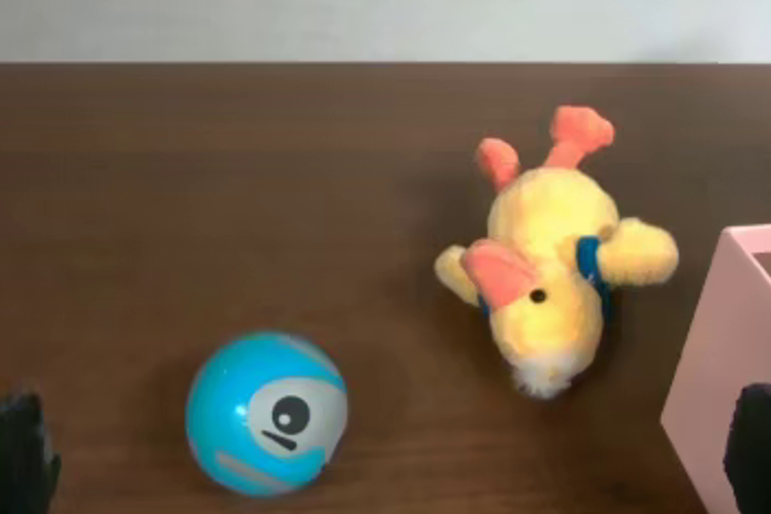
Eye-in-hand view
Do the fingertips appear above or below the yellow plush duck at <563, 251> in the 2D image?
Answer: below
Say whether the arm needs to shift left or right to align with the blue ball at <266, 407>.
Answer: left
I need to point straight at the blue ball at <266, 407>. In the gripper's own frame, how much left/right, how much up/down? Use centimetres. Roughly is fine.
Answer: left: 4 cm, down: 10 cm
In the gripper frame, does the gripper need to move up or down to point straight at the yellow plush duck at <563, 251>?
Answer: down
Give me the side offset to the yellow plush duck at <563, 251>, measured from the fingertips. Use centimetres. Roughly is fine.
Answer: right: 8 cm
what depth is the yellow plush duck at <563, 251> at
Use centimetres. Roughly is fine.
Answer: roughly 33 cm
